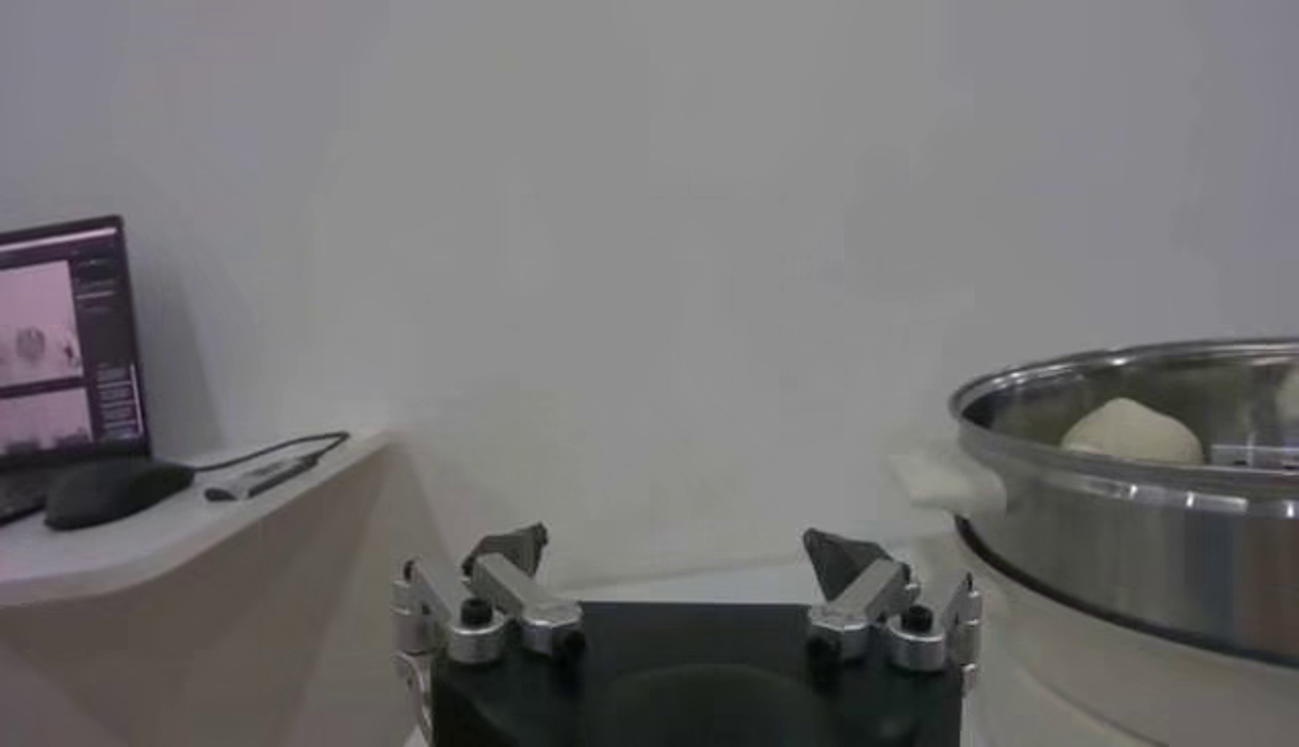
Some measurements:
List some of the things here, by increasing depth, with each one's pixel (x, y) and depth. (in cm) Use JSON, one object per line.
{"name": "silver metal steamer pot", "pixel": [1208, 555], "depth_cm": 25.2}
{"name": "black computer mouse", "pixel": [110, 490], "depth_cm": 50.4}
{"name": "black usb cable", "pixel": [250, 484], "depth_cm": 51.6}
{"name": "laptop", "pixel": [72, 392], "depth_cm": 68.9}

